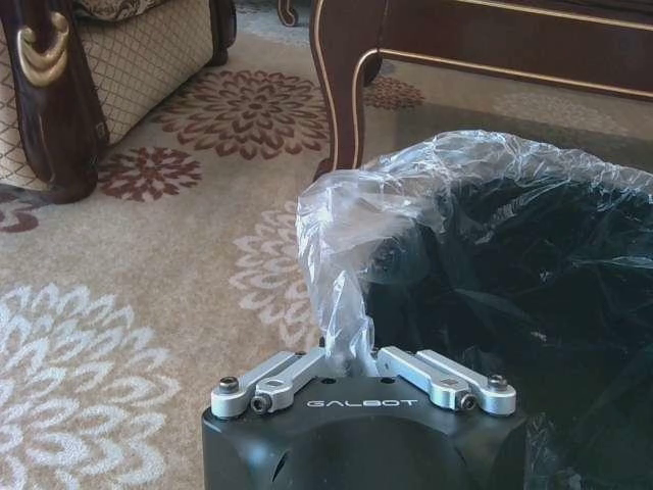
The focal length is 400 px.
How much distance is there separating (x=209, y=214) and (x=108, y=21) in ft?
1.354

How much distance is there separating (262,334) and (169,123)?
72.0cm

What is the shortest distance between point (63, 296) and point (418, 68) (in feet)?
4.886

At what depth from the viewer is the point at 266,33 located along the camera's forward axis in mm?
1734

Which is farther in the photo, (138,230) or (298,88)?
(298,88)

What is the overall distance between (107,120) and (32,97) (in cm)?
20.1

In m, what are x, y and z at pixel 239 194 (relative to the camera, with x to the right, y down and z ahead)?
(-0.191, -0.120, 0.863)

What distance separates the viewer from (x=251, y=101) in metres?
1.210

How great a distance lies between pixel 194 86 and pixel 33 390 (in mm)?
1006

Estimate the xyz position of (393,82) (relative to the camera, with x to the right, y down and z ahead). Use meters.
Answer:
(0.236, -0.613, 1.463)

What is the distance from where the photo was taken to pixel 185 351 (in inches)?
22.63

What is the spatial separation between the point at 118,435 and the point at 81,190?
50.6 centimetres

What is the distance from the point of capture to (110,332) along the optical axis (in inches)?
22.98

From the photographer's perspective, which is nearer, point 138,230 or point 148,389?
point 148,389

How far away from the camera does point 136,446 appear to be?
475mm

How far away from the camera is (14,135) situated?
2.079ft

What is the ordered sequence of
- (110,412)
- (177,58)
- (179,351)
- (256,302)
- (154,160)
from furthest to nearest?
(177,58), (154,160), (256,302), (179,351), (110,412)

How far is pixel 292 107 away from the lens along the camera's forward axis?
1206 millimetres

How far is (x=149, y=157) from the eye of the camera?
0.927m

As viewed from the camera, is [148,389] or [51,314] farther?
[51,314]

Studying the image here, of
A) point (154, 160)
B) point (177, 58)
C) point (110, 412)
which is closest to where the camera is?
point (110, 412)

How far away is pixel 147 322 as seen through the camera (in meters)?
0.604

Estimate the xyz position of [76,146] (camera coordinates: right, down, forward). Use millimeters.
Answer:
(-459, -189, 726)
